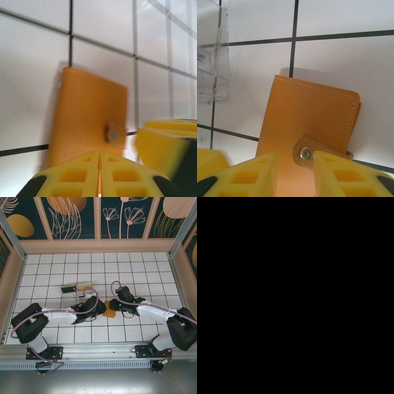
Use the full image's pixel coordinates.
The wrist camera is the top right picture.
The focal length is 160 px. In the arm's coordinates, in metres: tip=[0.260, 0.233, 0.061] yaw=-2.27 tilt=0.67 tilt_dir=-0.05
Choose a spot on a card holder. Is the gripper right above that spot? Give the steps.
Card holder: at (309, 117)
Spot straight below the gripper: (311, 149)
Offset right in the image: about -0.003 m
Offset up in the image: about 0.022 m
Image right, in the arm's axes = (cos(yaw), sin(yaw)) = (cos(-2.27), sin(-2.27)) = (-0.644, -0.765)
Image up, in the arm's axes = (-sin(yaw), cos(yaw)) = (0.765, -0.644)
Move = offset right * image right + offset up * image up = -0.003 * (-0.644, -0.765) + 0.022 * (0.765, -0.644) = (0.019, -0.012) m
Goal = tip + move = (0.260, 0.233) + (0.019, -0.012) = (0.279, 0.221) m
Length of the move = sqrt(0.019^2 + (-0.012)^2) = 0.022 m
Lined up (within 0.02 m)? 0.022 >= 0.02, so no
